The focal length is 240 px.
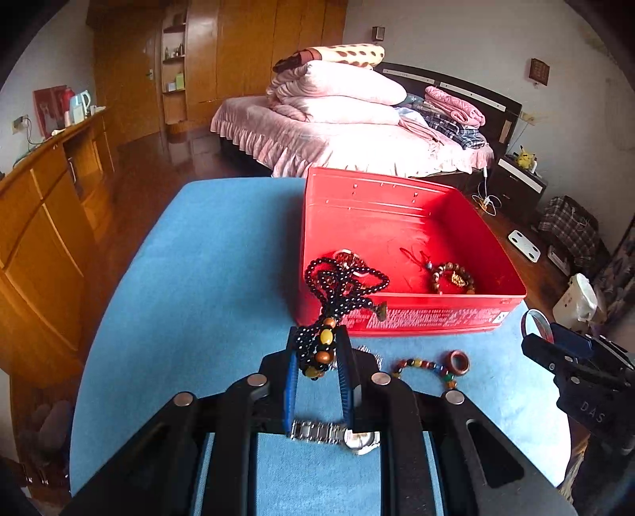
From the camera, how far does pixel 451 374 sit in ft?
0.637

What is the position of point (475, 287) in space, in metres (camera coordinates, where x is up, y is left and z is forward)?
(-0.023, -0.213, 0.279)

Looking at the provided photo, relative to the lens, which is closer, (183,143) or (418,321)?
(418,321)

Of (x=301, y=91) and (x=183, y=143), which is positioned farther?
(x=183, y=143)

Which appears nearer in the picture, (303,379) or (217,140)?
(303,379)

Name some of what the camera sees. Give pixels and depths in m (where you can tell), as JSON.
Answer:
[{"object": "black bead necklace", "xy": [341, 286]}, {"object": "counter", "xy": [206, 278], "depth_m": 0.257}]

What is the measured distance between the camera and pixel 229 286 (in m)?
0.253

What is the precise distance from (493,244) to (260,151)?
3.946 ft

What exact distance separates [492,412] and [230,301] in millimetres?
298

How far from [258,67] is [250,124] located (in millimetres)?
2081

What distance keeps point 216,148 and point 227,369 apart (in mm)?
2523

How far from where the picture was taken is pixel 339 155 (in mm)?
871

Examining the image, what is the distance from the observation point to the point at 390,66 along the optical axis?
214.8 cm

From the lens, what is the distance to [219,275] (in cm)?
26.3

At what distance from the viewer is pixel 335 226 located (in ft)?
1.120

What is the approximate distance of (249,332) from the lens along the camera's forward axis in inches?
8.62

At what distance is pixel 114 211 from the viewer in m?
1.235

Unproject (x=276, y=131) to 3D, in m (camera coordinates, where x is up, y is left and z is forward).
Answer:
(0.684, 0.205, 1.054)
